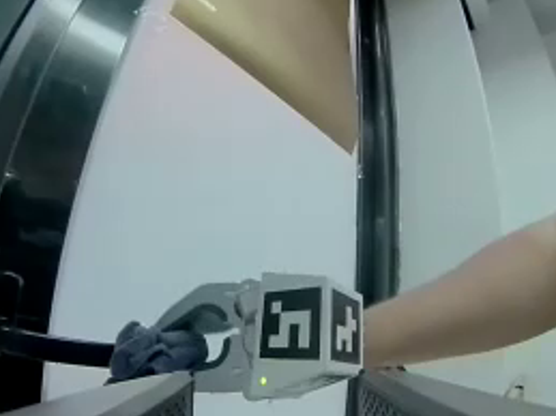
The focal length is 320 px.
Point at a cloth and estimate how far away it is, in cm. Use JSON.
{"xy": [144, 352], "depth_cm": 25.8}
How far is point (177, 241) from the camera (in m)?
0.428
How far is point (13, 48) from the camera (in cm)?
23.7
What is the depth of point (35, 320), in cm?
27.3
